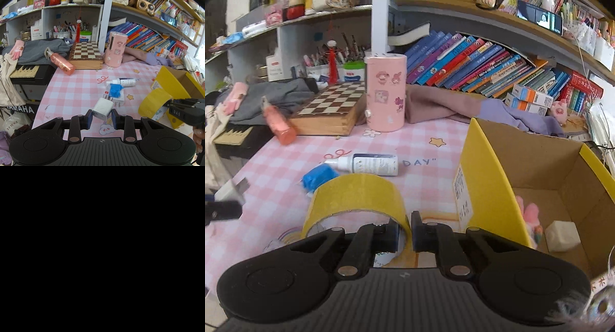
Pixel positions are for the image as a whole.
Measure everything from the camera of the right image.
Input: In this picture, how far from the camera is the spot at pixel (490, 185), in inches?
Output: 6.3 inches
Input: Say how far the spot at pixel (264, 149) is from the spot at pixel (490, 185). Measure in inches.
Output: 16.9 inches
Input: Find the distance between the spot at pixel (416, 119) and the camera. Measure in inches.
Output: 17.3 inches
